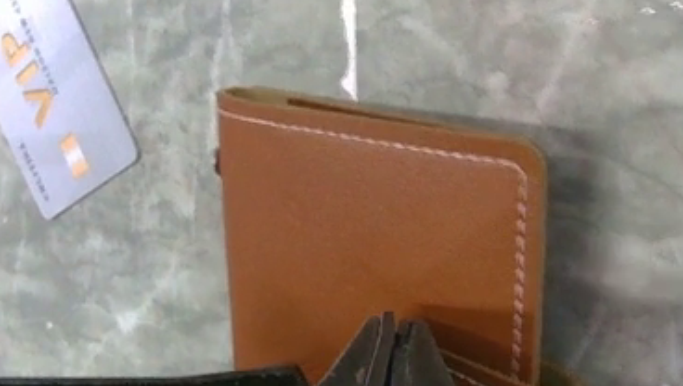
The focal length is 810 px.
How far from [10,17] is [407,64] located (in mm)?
130

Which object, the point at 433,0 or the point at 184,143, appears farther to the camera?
the point at 184,143

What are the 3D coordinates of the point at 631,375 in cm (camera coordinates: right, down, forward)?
(5.3, 3.4, 14.2)

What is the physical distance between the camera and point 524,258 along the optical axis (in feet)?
0.449

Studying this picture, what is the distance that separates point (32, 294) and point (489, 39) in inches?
7.31

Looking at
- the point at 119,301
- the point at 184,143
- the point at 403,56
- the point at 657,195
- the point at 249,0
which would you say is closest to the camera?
the point at 657,195

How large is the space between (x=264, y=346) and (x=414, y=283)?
0.047 m

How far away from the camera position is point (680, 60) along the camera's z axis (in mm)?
123

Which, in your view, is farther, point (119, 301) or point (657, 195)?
point (119, 301)

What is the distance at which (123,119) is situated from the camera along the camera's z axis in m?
0.214

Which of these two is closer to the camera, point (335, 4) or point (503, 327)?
point (503, 327)

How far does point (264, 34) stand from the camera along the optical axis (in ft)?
0.581

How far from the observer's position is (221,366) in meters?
0.217

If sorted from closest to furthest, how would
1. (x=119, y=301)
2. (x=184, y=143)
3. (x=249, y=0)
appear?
(x=249, y=0), (x=184, y=143), (x=119, y=301)

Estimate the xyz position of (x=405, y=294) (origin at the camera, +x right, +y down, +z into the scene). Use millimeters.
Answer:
(13, 20, 155)

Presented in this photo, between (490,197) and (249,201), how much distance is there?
0.185 ft

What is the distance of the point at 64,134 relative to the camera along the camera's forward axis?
232 millimetres

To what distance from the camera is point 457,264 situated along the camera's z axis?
0.146 meters

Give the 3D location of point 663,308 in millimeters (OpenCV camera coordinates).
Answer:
(56, 20, 135)

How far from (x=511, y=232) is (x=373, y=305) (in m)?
0.036

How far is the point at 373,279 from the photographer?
0.158 m

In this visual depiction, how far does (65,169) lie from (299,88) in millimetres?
92

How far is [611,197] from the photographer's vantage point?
0.136 metres
